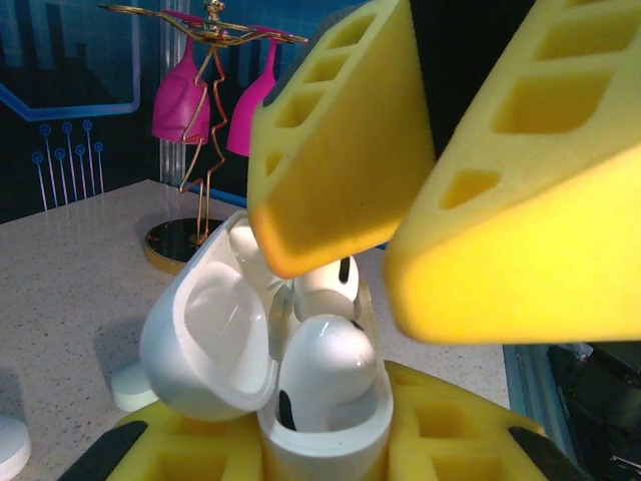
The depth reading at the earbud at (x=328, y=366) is 6 cm.
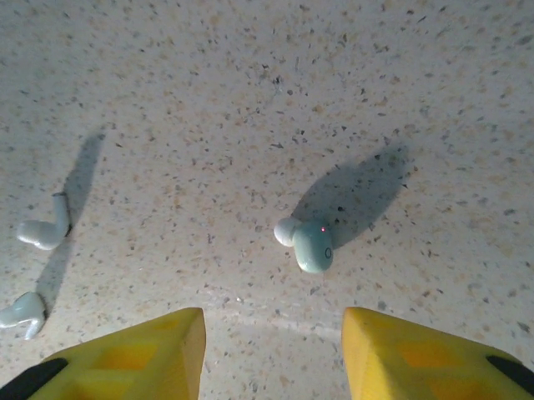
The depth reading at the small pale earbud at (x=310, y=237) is 13 cm.
